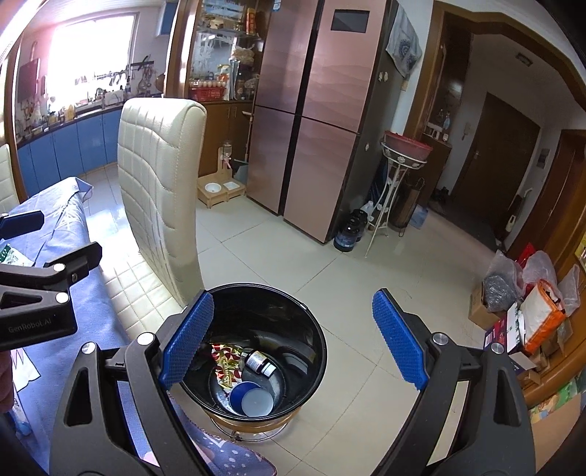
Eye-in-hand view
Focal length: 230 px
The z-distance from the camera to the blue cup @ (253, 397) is 35.7 cm.
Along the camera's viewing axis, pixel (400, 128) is 143.2 cm out.
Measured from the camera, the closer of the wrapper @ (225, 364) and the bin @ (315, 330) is the bin.
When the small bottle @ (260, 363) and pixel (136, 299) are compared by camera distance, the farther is pixel (136, 299).
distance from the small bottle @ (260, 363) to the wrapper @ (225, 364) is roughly 7.9 cm
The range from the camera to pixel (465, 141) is 245.7 cm.
